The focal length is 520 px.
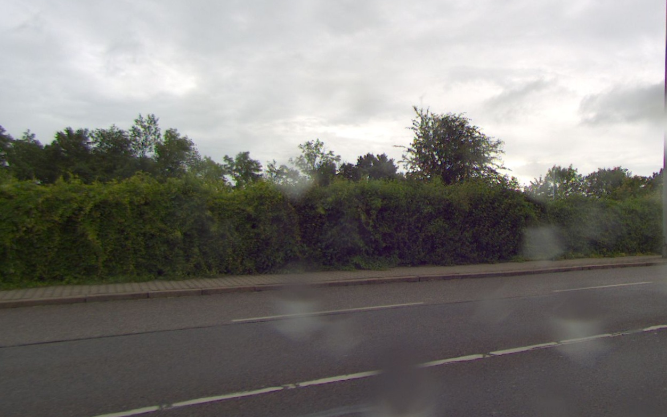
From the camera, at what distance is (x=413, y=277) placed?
1232cm

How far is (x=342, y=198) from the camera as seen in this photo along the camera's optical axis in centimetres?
1371

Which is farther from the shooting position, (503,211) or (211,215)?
(503,211)

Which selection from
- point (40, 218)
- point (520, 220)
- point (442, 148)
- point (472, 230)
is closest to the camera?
point (40, 218)

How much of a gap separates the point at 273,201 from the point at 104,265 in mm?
3917

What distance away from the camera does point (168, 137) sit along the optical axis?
74.0 m

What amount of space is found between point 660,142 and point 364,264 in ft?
39.8

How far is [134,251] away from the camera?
11.9m

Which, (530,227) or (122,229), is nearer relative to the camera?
(122,229)

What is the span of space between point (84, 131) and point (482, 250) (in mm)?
68433

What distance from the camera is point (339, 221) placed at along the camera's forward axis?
13.8 meters

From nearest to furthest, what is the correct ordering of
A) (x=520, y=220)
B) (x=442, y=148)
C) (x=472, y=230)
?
1. (x=472, y=230)
2. (x=520, y=220)
3. (x=442, y=148)

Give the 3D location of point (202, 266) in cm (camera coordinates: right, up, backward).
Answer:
(-293, -125, -1246)

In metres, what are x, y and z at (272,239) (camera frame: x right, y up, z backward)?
(-1.44, -0.74, -13.13)

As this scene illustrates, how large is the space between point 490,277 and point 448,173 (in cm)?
782

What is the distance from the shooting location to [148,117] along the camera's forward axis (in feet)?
245

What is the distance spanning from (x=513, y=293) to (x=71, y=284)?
851 centimetres

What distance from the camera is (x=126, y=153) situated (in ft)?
249

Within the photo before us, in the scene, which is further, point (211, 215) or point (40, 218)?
point (211, 215)

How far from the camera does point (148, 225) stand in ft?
40.0

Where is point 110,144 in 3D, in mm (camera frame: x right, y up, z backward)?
(-28529, 7991, -72508)

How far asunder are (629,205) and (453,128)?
24.4ft

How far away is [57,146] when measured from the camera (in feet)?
228
